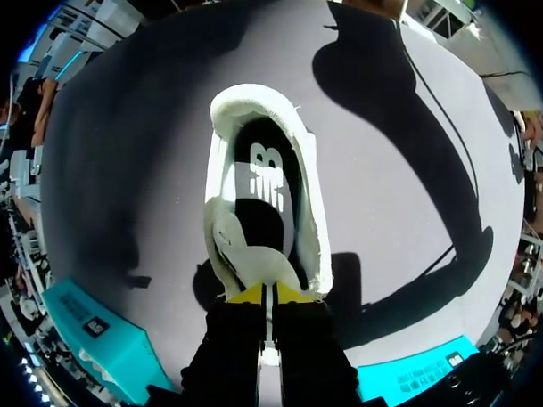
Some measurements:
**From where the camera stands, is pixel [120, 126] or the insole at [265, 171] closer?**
The insole at [265, 171].

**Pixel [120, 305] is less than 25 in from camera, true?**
Yes.

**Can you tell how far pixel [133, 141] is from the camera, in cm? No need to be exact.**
22 cm.

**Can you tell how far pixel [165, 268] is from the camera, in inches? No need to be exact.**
9 in.

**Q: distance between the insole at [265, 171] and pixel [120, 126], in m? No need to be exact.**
0.27 m.

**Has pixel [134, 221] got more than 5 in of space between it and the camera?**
Yes.

